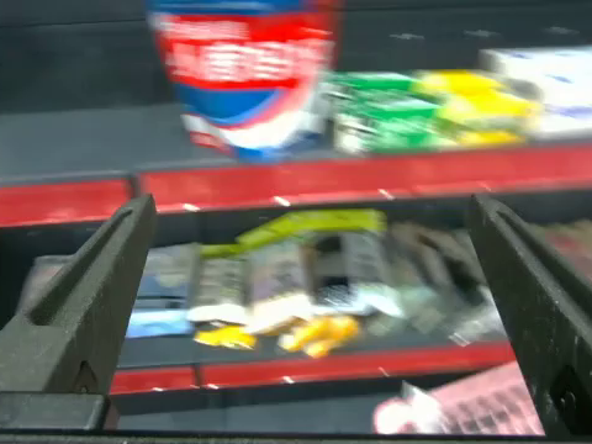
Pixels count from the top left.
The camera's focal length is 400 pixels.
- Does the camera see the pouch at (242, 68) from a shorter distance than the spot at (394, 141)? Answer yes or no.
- Yes.
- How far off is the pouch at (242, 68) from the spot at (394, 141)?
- 15.5 cm.
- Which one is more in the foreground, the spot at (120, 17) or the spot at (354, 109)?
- The spot at (354, 109).
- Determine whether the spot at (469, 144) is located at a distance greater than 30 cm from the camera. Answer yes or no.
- Yes.
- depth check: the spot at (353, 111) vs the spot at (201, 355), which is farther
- The spot at (201, 355).
